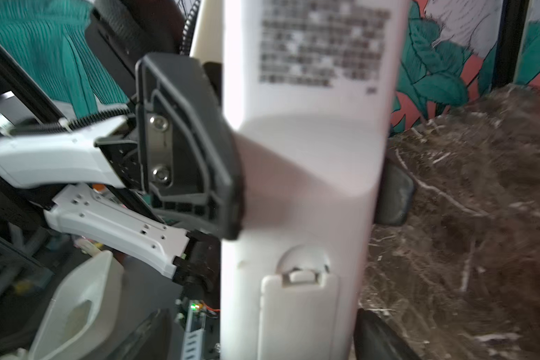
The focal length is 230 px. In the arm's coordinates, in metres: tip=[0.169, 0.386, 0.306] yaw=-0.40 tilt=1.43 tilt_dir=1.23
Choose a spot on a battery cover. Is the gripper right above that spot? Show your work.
Battery cover: at (297, 328)
Spot straight below the gripper: (257, 324)
Offset right in the image ≈ 0.019 m
Offset up in the image ≈ -0.009 m
Image right, in the arm's axes = (cos(yaw), sin(yaw)) = (cos(-0.40), sin(-0.40)) = (0.921, -0.389)
Image up, in the arm's axes = (-sin(yaw), cos(yaw)) = (0.389, 0.921)
Move = offset right × image right + offset up × image up = 0.019 × (0.921, -0.389) + (-0.009) × (0.389, 0.921) = (0.014, -0.016) m
Target = tip + move = (0.169, 0.386) + (0.014, -0.016) = (0.183, 0.370) m
Length of the move = √(0.014² + (-0.016)²) = 0.021 m
Lined up (within 0.02 m)? 0.021 ≥ 0.02, so no
